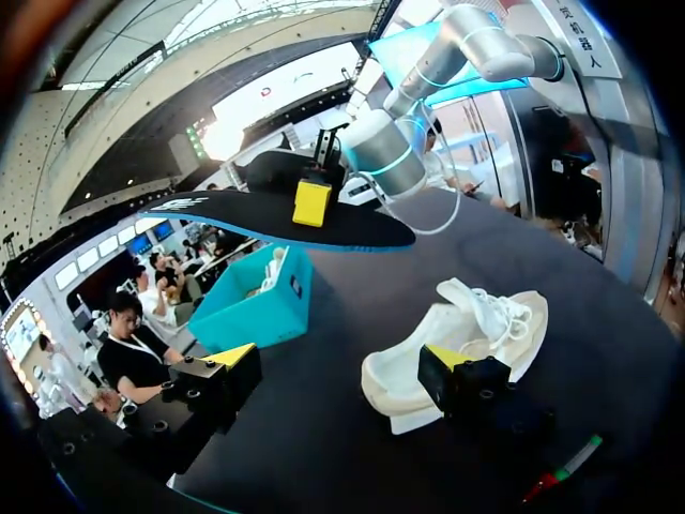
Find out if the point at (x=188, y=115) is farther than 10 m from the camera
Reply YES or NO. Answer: NO
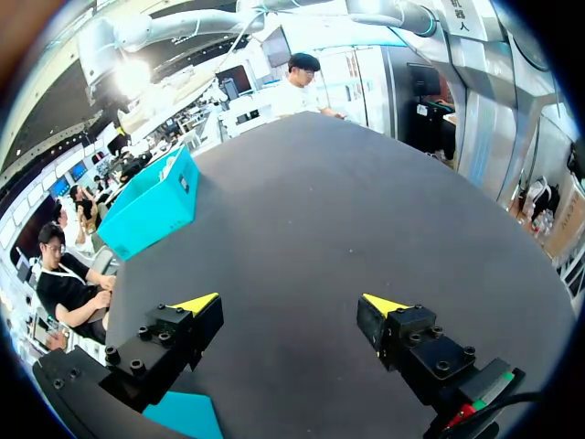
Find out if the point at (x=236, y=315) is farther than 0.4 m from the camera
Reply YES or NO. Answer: NO
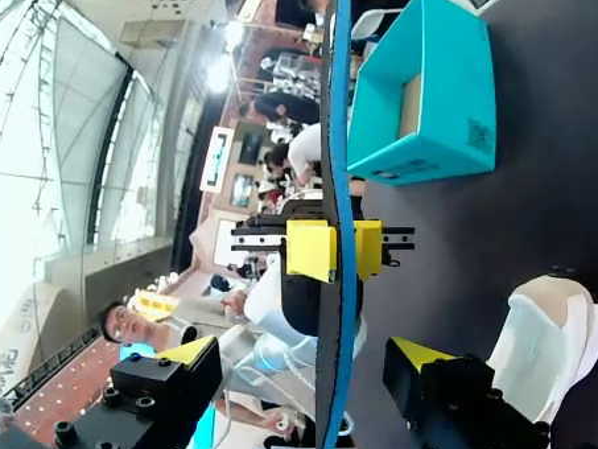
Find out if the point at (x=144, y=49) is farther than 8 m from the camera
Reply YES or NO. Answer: NO
